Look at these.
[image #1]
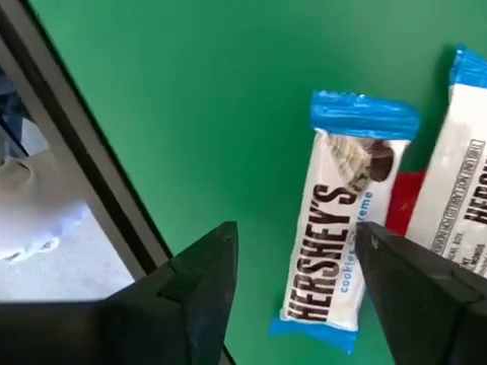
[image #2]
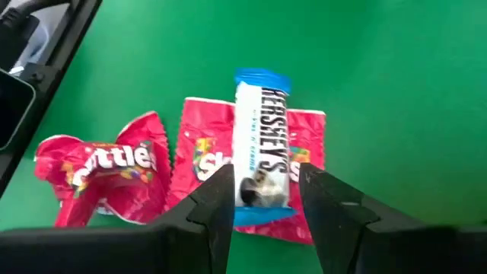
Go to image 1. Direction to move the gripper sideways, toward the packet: right.
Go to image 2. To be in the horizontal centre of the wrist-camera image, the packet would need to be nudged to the right.
